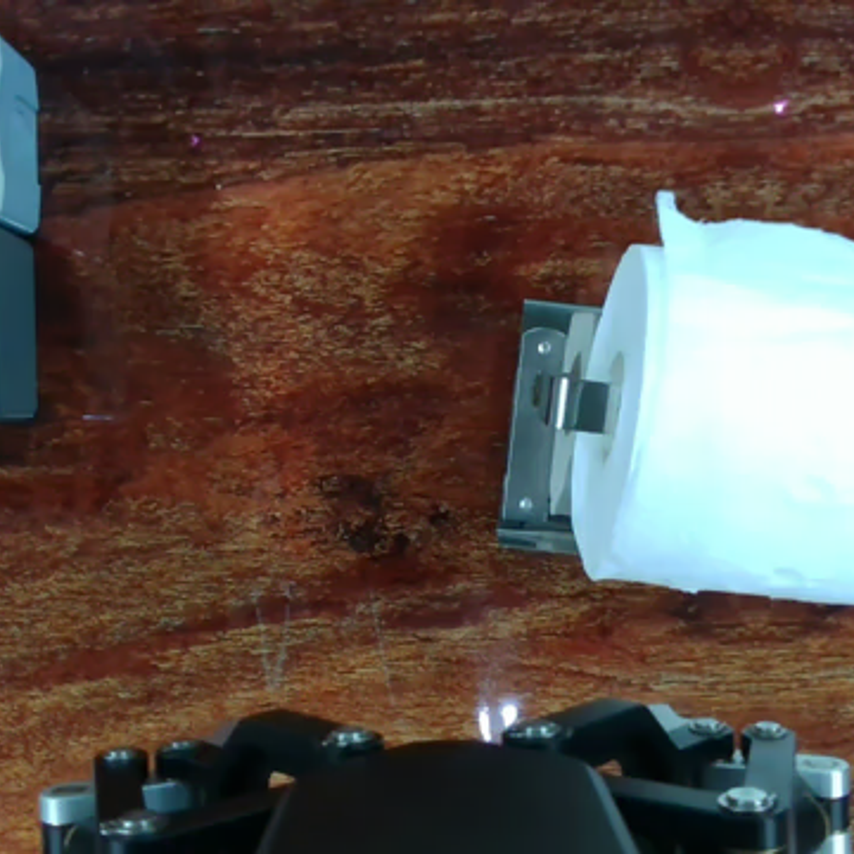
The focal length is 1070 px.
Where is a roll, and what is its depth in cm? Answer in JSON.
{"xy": [781, 475], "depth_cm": 33.1}
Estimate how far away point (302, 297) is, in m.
0.45
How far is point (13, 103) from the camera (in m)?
0.41
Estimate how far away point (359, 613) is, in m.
0.45
